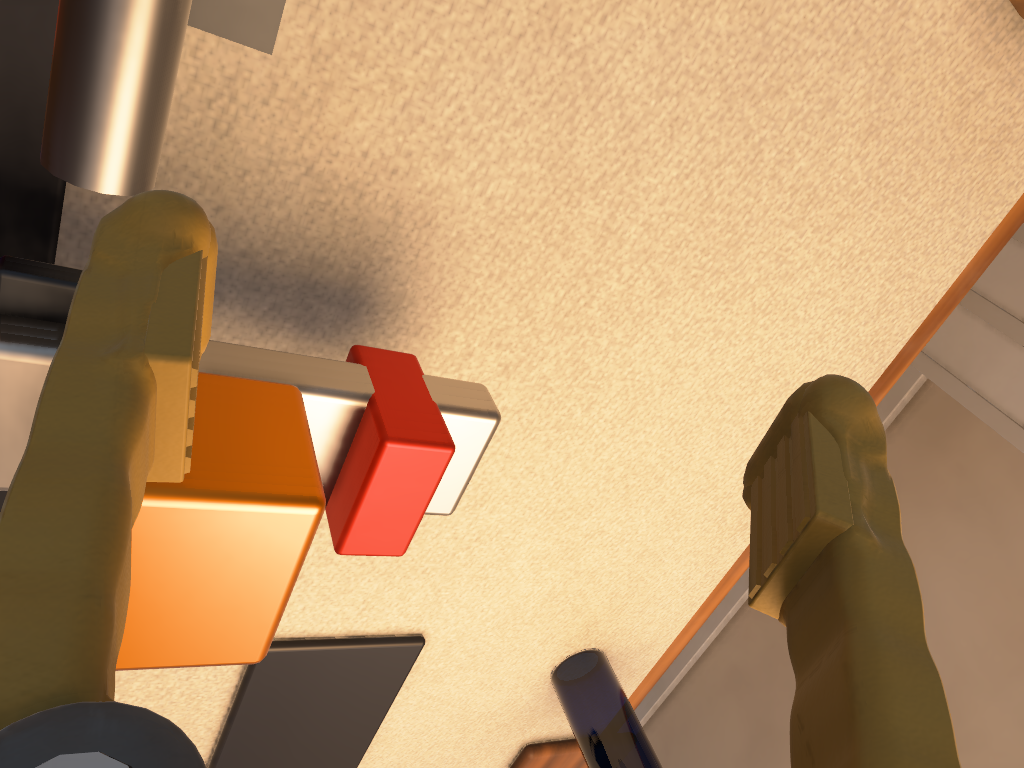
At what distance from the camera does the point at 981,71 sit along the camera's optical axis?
21.42 inches

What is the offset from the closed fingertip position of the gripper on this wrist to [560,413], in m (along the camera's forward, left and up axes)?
(0.470, -0.040, -0.029)

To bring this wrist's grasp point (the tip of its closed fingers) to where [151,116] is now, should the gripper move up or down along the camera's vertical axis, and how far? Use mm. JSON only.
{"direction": "up", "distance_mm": 64}

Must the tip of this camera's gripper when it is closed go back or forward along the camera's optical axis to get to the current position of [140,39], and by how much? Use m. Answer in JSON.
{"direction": "forward", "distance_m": 0.045}

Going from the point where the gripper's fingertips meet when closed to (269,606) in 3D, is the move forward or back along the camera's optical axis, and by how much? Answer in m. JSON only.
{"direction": "forward", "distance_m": 0.171}

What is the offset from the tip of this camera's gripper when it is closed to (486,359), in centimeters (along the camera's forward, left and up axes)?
(41.0, 1.8, 1.2)

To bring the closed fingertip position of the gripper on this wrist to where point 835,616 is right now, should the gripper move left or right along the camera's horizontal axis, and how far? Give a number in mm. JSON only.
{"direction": "right", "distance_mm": 43}

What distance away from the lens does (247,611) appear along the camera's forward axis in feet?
0.996

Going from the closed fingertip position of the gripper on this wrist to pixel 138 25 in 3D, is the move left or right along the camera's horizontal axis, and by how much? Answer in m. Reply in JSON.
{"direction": "left", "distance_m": 0.088}

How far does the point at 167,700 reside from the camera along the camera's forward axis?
2.137 feet

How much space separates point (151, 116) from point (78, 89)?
1.7 centimetres

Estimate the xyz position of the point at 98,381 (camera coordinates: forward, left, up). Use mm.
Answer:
(86, 47, 0)

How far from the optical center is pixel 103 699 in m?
0.062

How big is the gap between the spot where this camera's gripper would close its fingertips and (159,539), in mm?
189

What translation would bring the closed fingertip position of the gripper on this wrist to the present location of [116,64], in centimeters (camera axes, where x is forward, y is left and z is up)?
(4.6, 9.4, 7.2)

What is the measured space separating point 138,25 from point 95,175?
4.0 centimetres

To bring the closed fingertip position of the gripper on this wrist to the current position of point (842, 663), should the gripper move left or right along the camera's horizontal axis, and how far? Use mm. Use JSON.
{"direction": "right", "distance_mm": 40}

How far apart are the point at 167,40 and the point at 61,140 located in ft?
0.122

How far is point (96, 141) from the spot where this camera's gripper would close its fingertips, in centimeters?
13.0

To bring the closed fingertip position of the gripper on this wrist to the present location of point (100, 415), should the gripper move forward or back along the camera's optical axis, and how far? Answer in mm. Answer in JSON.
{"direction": "back", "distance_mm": 53}
